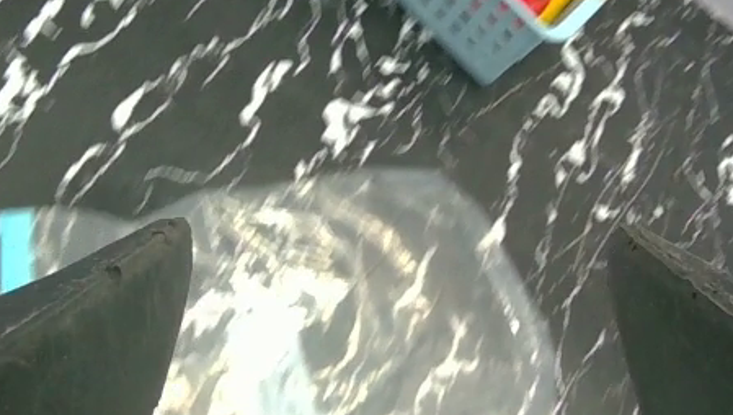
Of pixel column 185, row 115 and pixel column 59, row 293, the one in front from the camera's view is pixel column 59, row 293.
The camera is separated from pixel column 154, row 317 by 0.134 meters.
Seen from the camera, pixel column 294, row 389 lies at a depth of 0.388 meters.
A straight line from pixel column 294, row 389 to pixel column 160, row 236 would be 0.265 meters long.
In camera coordinates, pixel column 160, row 236 has a depth of 0.139 meters.
Of the pair pixel column 728, row 327 and pixel column 710, row 113, the one farther out is pixel column 710, row 113.
